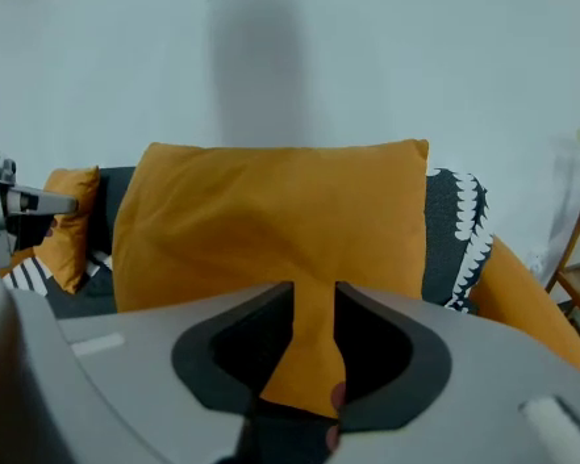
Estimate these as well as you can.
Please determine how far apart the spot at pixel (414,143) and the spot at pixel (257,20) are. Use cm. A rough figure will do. ~36 centimeters.
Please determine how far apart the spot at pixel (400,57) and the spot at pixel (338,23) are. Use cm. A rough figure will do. ~12 centimeters.
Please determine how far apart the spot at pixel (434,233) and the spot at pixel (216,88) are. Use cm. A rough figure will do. ~50 centimeters.
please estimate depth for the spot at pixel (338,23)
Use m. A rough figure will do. ~0.21 meters.
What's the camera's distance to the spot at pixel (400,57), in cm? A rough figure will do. ~21 centimeters.
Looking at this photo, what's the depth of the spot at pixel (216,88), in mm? ~329 millimeters.
